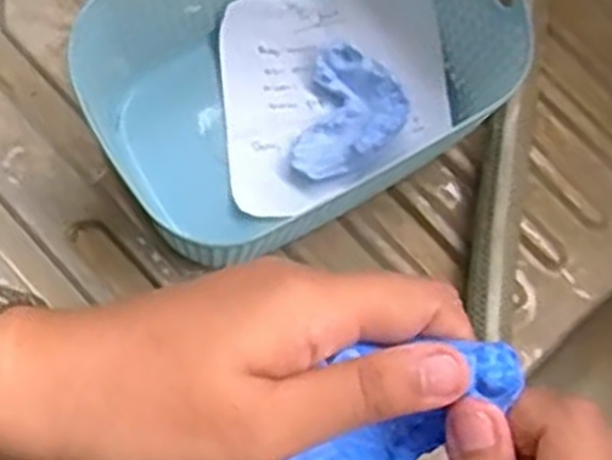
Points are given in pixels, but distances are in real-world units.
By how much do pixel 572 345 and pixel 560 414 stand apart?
12.26 inches

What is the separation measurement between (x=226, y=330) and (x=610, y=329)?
357 mm

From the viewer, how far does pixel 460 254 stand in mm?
444

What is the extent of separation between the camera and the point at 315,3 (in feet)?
1.503

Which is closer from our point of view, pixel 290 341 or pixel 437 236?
pixel 290 341

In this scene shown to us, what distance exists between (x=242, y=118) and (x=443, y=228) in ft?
0.341

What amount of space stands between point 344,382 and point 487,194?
0.695 feet

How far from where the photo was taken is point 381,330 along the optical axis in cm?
26.2

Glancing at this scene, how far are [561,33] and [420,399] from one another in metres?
0.272

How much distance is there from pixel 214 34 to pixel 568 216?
182 mm

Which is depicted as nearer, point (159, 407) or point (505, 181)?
point (159, 407)

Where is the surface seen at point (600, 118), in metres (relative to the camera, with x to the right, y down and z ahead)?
(0.135, -0.051, 0.470)

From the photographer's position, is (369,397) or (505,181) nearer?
(369,397)

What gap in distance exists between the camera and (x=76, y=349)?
0.243 m

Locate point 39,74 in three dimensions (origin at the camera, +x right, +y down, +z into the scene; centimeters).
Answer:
(-12.6, -7.4, 45.1)

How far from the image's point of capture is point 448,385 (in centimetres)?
25.1

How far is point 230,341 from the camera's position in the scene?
0.241 meters

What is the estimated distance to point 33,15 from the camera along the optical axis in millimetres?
452

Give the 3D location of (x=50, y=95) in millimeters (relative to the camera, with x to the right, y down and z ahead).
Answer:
(-121, -64, 450)

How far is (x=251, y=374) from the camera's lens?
23.9 cm

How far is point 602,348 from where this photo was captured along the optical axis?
1.807ft
